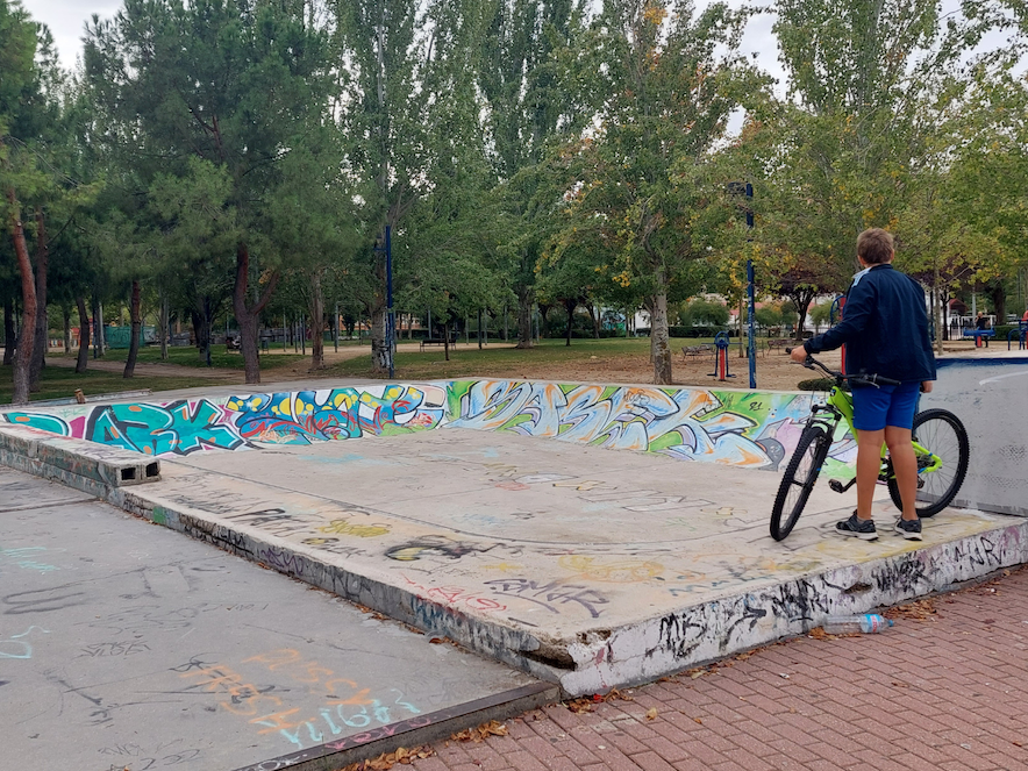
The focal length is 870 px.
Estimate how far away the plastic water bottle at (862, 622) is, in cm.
449.2
